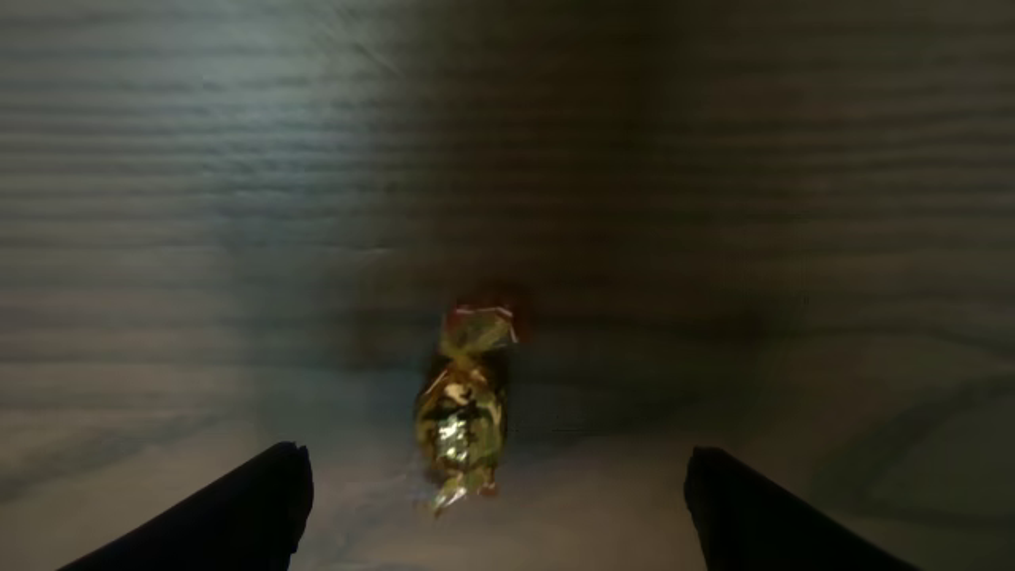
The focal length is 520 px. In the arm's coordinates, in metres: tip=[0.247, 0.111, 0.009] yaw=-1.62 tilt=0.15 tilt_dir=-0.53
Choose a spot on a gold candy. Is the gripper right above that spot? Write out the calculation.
Gold candy: at (462, 408)
Where the gripper would land: (502, 408)
Error right in the picture: about -0.008 m
Error up in the picture: about 0.000 m
Picture right, in the arm's axes = (cos(yaw), sin(yaw)) = (cos(-1.62), sin(-1.62)) = (-0.049, -0.999)
Picture up, in the arm's axes = (-sin(yaw), cos(yaw)) = (0.999, -0.049)
Move = error right * picture right + error up * picture up = -0.008 * (-0.049, -0.999) + 0.000 * (0.999, -0.049) = (0.000, 0.008) m
Goal = tip + move = (0.247, 0.111) + (0.000, 0.008) = (0.247, 0.119) m
Distance to move = sqrt(0.000^2 + 0.008^2) = 0.008 m
Lined up (within 0.02 m)? 0.008 < 0.02, so yes
